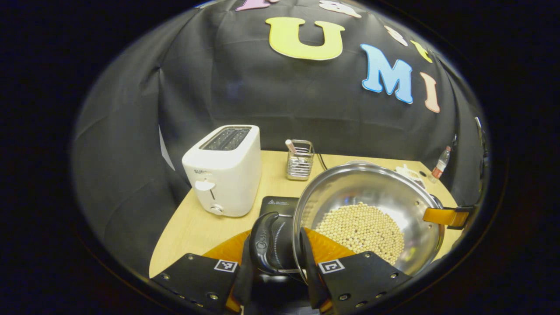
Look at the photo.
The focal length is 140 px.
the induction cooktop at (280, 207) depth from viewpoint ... 29.3 centimeters.
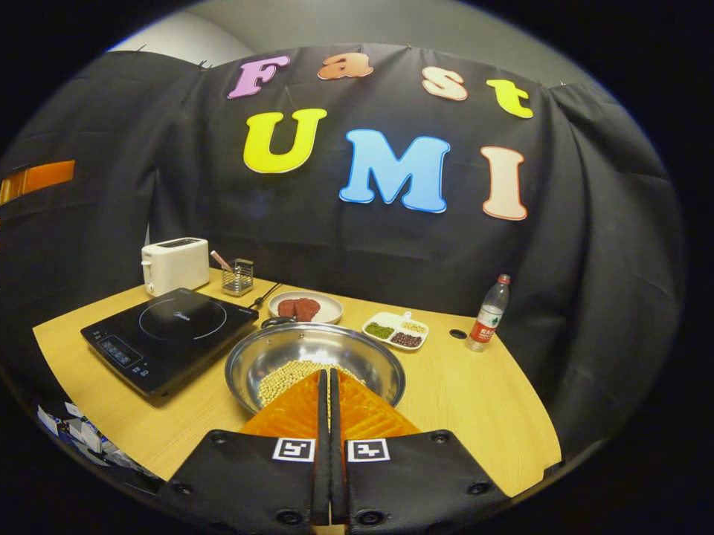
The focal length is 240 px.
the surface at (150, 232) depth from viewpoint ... 79.0 centimeters.
